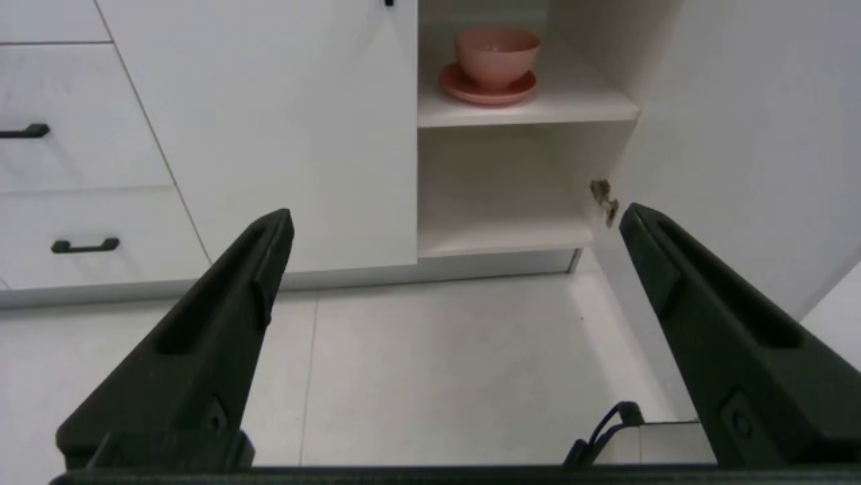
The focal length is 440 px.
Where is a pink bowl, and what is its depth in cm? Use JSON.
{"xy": [503, 55], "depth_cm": 70.3}
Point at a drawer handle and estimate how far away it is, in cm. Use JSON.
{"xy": [61, 248], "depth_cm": 74.4}
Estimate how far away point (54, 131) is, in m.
0.630
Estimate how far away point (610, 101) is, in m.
0.749
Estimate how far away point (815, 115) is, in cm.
48.4
